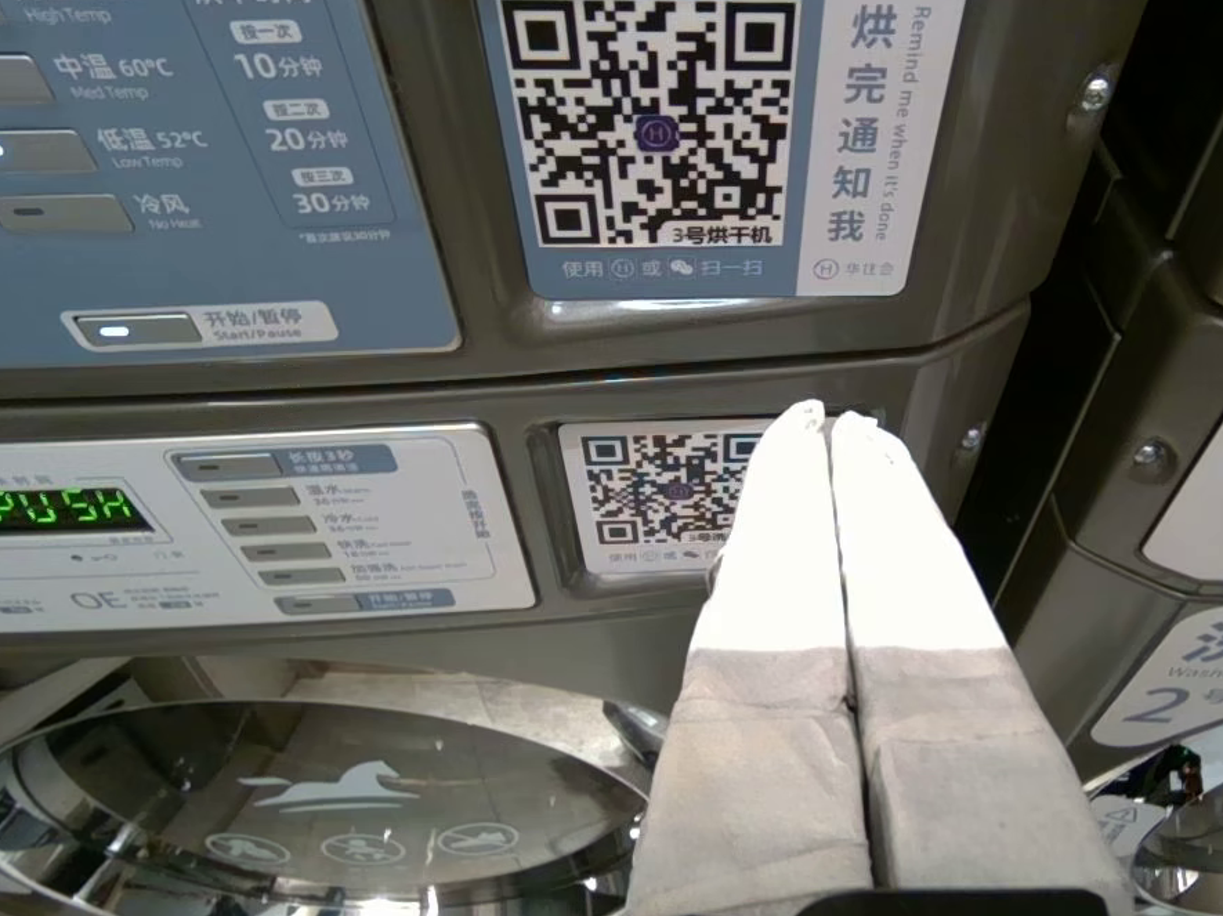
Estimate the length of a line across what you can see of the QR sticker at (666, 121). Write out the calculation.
Actual size ≈ 6.1 cm
Edges: (516, 121), (792, 121)
Apparent size = 792 - 516 = 276 px
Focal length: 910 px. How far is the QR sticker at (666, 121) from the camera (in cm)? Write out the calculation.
Distance = focal length × actual size / apparent size = 910 × 6.1 / 276 = 20.1 cm
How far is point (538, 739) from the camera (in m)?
0.454
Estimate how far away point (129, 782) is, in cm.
53.4
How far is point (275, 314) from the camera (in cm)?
22.9
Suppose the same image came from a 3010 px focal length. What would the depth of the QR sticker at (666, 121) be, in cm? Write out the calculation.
Distance = focal length × actual size / apparent size = 3010 × 6.1 / 276 = 66.5 cm
